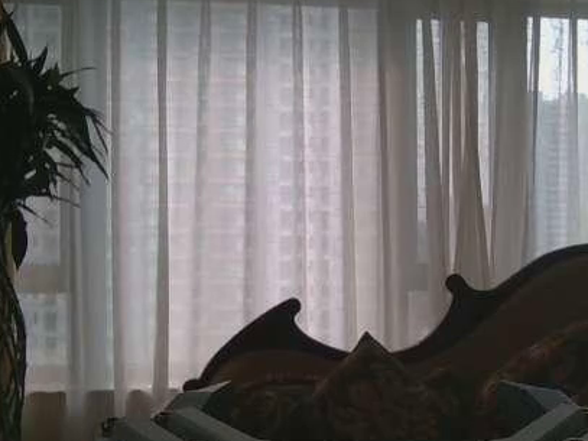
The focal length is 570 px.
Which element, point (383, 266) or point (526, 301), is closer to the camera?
point (526, 301)

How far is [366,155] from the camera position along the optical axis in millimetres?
2450

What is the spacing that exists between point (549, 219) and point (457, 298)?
0.91 meters

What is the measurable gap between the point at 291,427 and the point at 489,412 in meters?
0.54

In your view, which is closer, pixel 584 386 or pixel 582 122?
pixel 584 386

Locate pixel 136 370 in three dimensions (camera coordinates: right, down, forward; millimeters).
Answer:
(-651, 622, 2355)

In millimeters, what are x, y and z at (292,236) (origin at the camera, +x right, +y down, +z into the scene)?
(-6, 69, 2415)

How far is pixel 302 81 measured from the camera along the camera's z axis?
2466mm

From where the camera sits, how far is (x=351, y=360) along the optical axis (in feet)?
5.09

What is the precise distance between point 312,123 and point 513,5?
1.07 m

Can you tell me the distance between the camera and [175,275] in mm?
2388

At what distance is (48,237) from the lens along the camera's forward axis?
2.41m

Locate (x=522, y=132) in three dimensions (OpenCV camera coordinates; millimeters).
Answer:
(1018, -395, 2497)

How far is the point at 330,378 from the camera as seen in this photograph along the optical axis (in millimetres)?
1524

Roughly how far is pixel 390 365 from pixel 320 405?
0.23 m

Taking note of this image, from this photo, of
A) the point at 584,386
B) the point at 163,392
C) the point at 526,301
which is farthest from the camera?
the point at 163,392

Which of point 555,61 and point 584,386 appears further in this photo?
point 555,61

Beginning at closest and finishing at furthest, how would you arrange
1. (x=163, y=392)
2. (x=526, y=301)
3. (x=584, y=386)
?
(x=584, y=386), (x=526, y=301), (x=163, y=392)

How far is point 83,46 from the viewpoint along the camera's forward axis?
245.2 centimetres

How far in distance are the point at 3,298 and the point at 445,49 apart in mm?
1974

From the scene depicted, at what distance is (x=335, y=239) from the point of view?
7.938ft

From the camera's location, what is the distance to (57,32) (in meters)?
2.45

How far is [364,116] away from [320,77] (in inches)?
9.93
